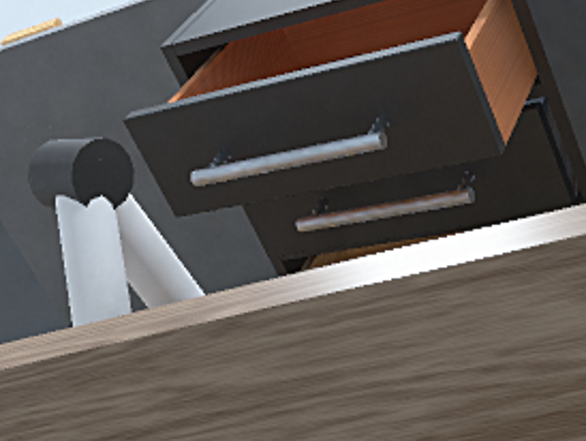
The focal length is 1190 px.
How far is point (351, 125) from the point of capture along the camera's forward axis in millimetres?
783

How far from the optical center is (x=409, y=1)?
97.9cm

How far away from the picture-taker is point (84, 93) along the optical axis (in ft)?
5.51

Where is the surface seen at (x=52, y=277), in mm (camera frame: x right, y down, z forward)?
(-369, 87, 1877)

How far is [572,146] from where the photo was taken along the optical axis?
84.3 cm

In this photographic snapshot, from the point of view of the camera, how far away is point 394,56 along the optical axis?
29.19 inches

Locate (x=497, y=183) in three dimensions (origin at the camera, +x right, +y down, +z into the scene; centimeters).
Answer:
(15.0, -2.8, 87.1)

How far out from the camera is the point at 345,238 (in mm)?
956

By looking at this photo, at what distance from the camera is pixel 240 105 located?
0.81 m

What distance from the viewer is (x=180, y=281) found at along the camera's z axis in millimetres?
1324

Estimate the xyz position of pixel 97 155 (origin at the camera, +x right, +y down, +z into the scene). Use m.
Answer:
(-0.198, -0.066, 1.230)

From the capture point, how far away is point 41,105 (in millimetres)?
1708

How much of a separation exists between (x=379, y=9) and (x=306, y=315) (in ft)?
1.94
